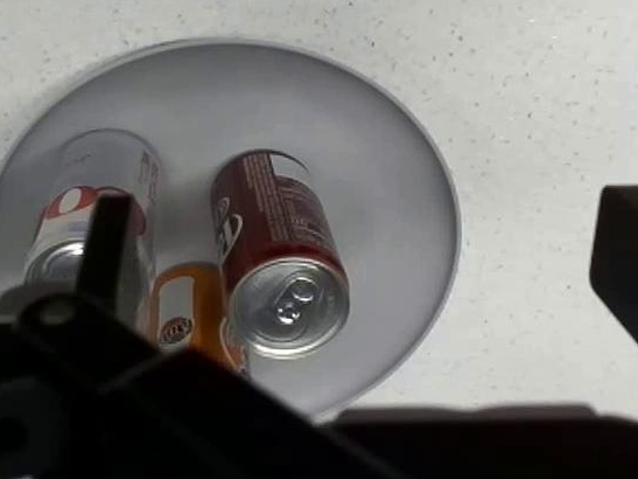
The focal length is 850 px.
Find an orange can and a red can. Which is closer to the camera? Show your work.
Orange can: at (189, 307), depth ≈ 45.0 cm
Red can: at (275, 220), depth ≈ 38.8 cm
Depths: 38.8 < 45.0
Closer: red can
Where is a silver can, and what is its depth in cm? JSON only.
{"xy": [105, 167], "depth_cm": 40.9}
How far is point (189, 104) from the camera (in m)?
0.443
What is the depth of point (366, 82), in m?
0.426
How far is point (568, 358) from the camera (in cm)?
53.6
